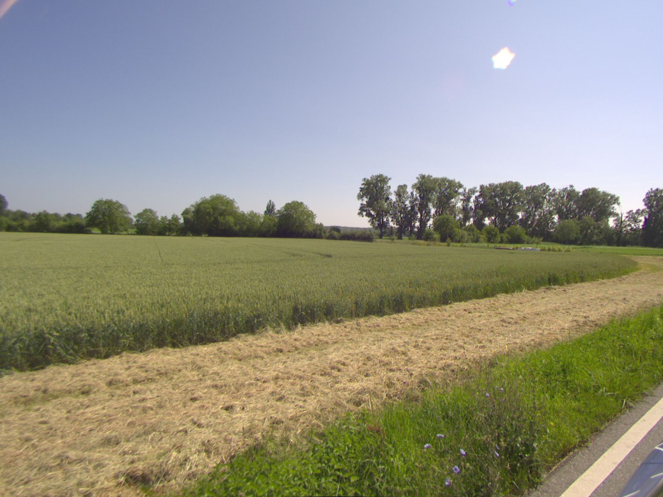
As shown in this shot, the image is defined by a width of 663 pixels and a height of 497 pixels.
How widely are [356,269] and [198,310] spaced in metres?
10.9

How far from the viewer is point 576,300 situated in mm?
12859

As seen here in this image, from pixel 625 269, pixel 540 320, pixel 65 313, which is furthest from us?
pixel 625 269

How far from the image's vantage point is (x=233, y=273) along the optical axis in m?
16.1

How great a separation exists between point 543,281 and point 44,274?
1926 cm

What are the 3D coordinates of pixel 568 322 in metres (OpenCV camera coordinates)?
(5.31, 1.59, 9.14)

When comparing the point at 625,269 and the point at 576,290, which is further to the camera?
the point at 625,269

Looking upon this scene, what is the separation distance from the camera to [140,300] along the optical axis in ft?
27.7

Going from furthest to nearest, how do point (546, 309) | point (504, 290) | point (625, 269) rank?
point (625, 269) → point (504, 290) → point (546, 309)

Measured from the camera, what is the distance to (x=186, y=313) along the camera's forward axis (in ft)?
25.5

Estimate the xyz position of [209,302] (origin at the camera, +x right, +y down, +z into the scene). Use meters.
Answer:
(-2.37, 1.01, 8.05)

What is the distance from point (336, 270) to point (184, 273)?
6.03 m

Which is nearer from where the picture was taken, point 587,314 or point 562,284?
point 587,314

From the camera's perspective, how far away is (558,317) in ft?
31.4

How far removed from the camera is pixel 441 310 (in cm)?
1133

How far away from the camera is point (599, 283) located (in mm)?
19583

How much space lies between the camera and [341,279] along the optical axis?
1319cm

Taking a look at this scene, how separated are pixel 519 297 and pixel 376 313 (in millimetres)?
6085

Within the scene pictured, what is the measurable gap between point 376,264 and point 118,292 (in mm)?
12809

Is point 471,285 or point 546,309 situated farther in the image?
point 471,285

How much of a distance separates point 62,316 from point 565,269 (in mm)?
20101

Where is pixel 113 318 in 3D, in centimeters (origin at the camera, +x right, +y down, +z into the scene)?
(-362, 112, 691)

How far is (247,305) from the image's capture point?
8909 mm
